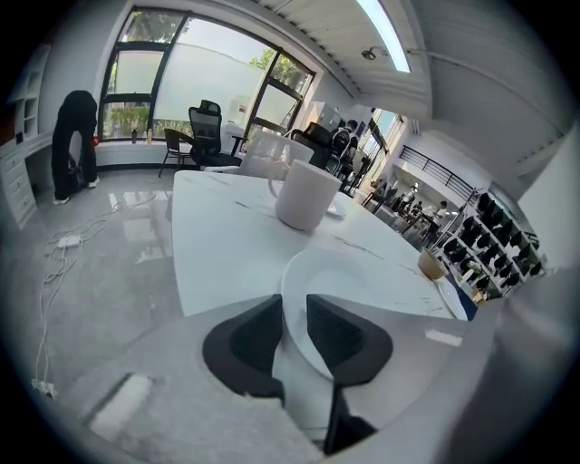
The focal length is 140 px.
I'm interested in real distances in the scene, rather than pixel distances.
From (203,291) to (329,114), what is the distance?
3183 millimetres

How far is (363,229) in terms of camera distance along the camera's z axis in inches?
14.10

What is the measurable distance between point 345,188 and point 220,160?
3884mm

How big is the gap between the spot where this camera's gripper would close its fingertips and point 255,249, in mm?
69

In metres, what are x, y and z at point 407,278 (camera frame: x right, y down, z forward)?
(0.253, 0.113, 0.238)

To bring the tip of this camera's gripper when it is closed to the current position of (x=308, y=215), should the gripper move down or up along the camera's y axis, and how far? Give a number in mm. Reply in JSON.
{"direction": "up", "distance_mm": 72}

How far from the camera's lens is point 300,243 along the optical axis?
19.3cm

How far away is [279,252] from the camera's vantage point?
0.529 ft

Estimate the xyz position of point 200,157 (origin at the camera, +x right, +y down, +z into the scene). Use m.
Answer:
(-1.052, -0.810, 1.308)

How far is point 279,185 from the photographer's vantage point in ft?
1.22

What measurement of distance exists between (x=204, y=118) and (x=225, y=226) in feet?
6.52

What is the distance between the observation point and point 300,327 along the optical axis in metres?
0.10

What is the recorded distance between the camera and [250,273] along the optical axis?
0.12m

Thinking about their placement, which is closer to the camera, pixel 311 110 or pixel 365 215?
pixel 365 215

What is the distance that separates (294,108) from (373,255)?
11.188ft

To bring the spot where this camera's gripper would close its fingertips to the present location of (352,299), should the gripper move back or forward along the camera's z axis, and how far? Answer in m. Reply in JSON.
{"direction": "forward", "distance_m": 0.023}

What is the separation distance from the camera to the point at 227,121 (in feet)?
5.34

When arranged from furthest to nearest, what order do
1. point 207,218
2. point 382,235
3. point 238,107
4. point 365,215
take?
point 238,107, point 365,215, point 382,235, point 207,218

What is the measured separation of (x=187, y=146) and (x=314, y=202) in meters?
2.06

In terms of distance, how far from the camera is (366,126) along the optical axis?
3471mm

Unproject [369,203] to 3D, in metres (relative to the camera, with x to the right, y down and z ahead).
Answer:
(2.132, -0.664, 3.473)

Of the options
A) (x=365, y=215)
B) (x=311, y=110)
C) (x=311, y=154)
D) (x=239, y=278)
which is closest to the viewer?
(x=239, y=278)

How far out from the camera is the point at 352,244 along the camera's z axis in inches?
10.20

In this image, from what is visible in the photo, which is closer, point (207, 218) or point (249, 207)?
point (207, 218)

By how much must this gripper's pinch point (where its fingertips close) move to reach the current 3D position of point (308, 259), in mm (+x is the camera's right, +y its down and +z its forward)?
(10, -18, 36)

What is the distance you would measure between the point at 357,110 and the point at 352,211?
430.1cm

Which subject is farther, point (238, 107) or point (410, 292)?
point (238, 107)
